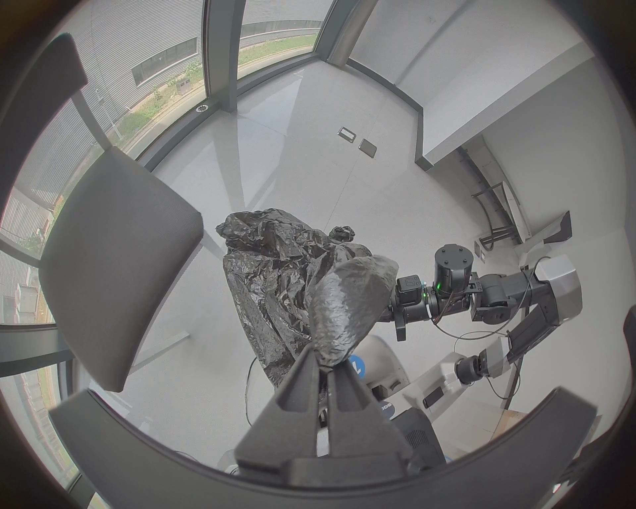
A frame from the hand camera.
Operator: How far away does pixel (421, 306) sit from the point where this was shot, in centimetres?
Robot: around 24.9 cm
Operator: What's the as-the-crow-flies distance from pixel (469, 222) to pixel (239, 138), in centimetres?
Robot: around 204.4 cm
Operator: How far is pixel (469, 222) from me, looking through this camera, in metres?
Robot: around 1.348 m
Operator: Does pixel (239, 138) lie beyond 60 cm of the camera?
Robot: yes
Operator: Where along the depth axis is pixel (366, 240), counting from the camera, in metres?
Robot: around 0.864 m
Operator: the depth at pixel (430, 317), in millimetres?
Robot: around 245 mm
